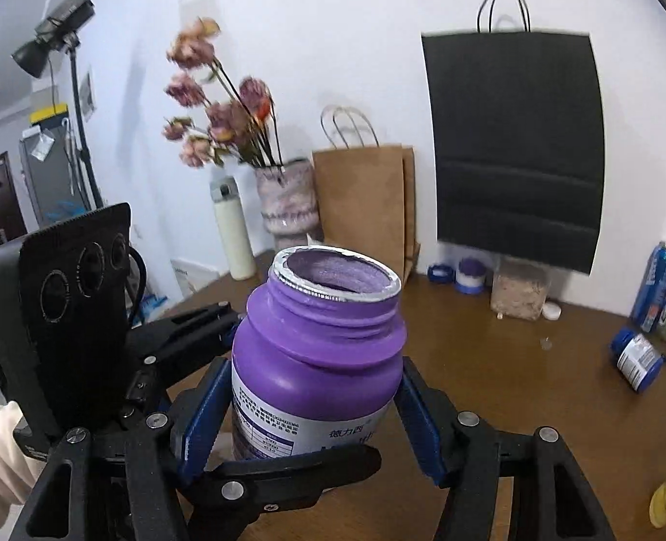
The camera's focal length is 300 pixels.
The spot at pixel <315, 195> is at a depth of 63.1 cm.
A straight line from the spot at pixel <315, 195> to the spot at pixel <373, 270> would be 55.4 cm long.
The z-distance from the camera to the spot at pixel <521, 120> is 29.0 cm.
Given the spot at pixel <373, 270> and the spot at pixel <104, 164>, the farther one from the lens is the spot at pixel <104, 164>.
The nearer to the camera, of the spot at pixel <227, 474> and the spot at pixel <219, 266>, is the spot at pixel <227, 474>.
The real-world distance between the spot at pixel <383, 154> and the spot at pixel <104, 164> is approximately 184.9 cm.
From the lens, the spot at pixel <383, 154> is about 49.9 cm away.
